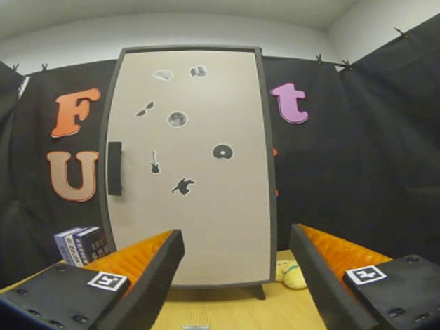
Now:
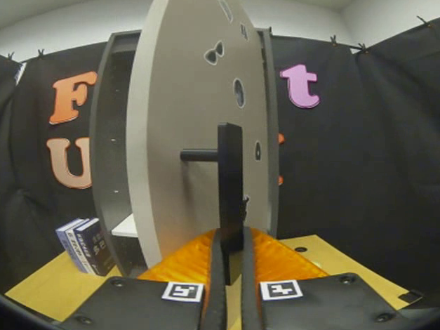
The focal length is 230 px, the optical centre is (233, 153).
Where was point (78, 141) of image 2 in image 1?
[79, 154]
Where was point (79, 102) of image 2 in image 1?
[81, 117]
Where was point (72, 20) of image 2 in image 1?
[72, 41]
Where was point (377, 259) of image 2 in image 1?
hidden
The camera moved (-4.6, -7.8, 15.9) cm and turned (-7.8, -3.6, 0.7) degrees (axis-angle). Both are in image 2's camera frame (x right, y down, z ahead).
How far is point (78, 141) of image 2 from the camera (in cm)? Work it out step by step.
Same point in image 1: (79, 154)
Lens distortion: too large to triangulate
Estimated depth ≈ 89.1 cm
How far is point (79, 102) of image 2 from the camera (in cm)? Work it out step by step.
Same point in image 1: (81, 117)
Lens distortion: too large to triangulate
Estimated depth ≈ 91.2 cm
